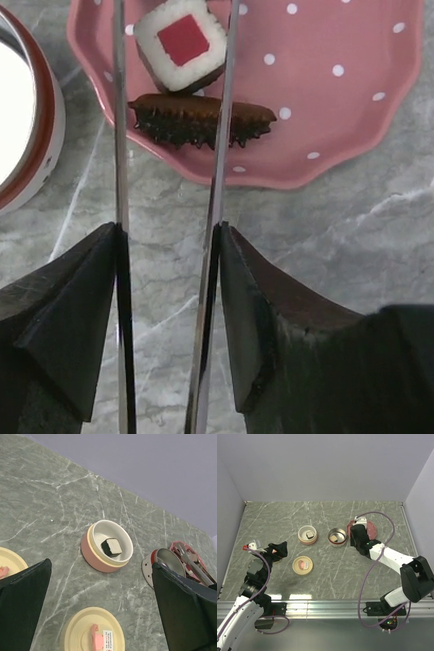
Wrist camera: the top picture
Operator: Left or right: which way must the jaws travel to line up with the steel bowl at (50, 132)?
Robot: Left, judging by the image.
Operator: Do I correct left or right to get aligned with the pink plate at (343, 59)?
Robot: I'd say right.
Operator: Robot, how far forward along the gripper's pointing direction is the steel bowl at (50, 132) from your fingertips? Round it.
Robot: 0.06 m or so.
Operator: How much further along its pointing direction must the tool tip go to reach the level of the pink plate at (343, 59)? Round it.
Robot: 0.13 m forward.
